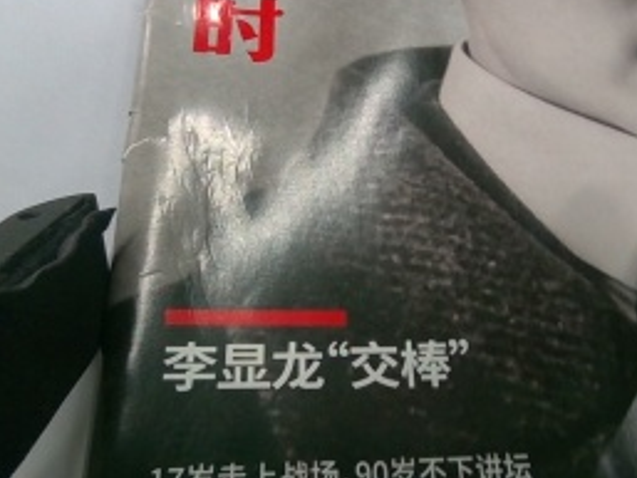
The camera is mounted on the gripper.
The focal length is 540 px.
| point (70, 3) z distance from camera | 11.9 cm |
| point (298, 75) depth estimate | 10.0 cm |
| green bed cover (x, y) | not in the image |
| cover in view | true |
